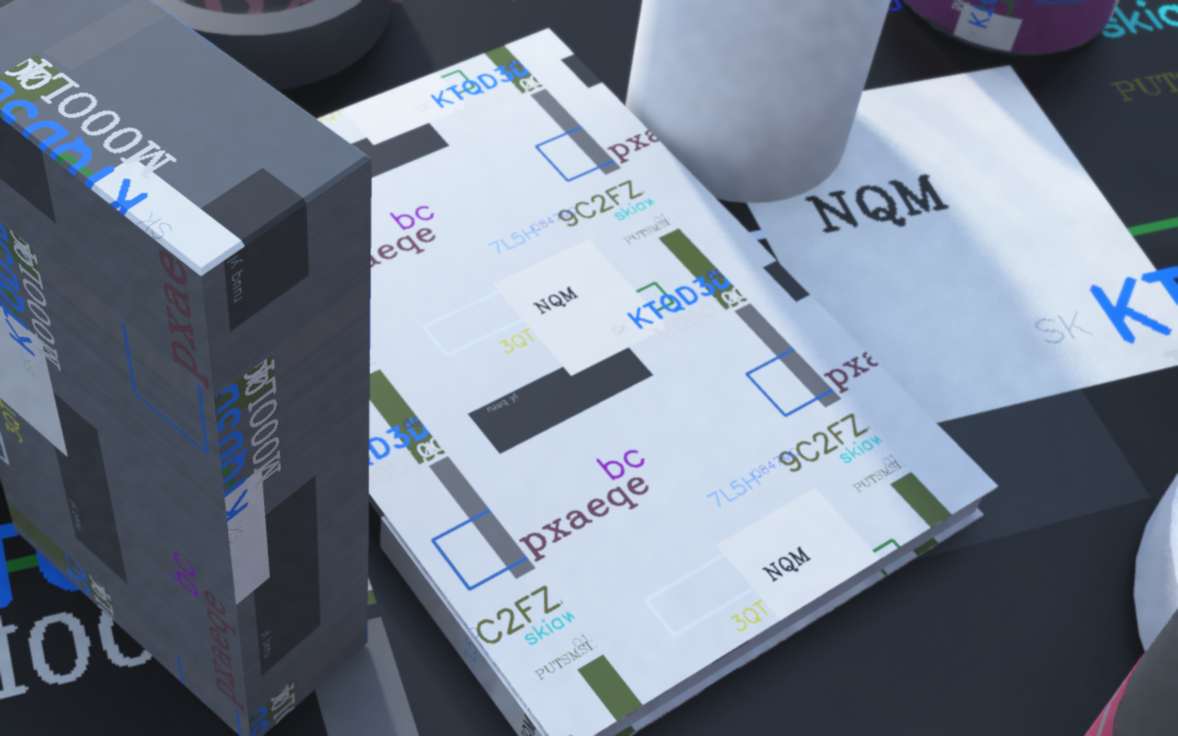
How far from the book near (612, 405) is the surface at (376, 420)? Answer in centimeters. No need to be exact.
about 6 cm
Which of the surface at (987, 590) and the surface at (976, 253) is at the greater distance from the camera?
the surface at (976, 253)
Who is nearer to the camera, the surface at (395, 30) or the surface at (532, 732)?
the surface at (532, 732)
